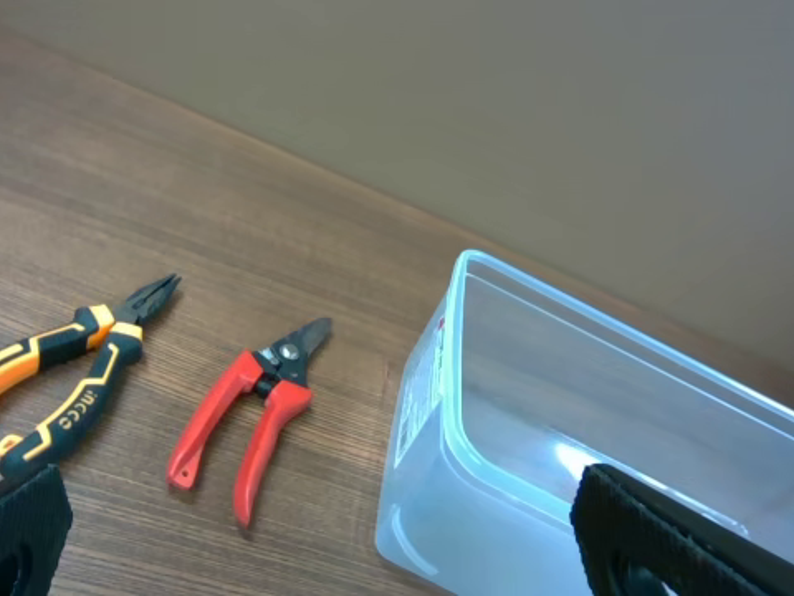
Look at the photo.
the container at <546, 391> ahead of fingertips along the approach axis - 23.5 cm
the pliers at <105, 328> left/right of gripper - left
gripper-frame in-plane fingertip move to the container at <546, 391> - right 15.4 cm, then down 14.9 cm
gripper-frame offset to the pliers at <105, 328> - left 11.9 cm, then down 7.0 cm, then forward 18.2 cm
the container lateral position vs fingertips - right 15.4 cm
